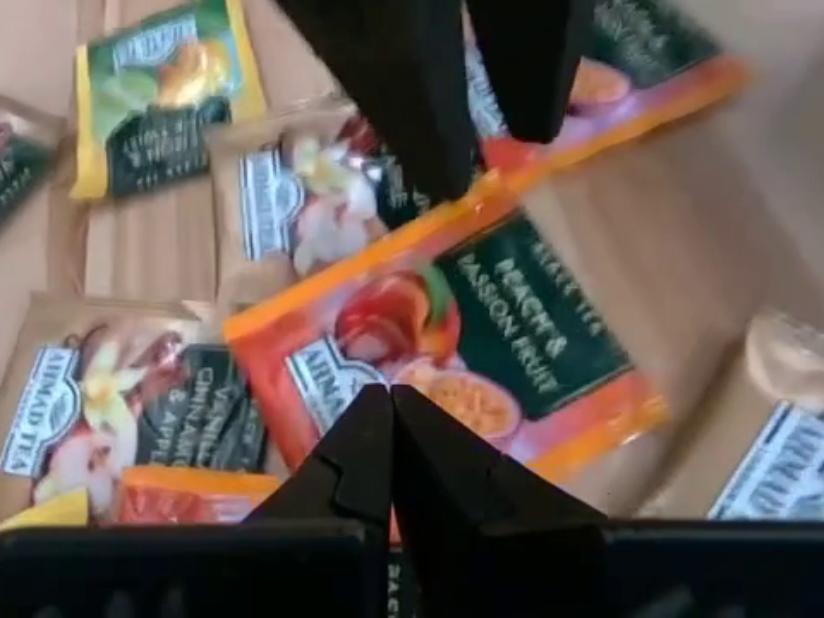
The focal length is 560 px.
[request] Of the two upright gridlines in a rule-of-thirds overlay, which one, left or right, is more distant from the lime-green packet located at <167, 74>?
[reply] Right
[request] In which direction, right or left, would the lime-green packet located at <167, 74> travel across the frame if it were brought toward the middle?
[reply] Right
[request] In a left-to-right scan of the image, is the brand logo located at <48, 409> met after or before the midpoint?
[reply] Before
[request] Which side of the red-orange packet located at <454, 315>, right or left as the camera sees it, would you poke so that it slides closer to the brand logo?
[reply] Right
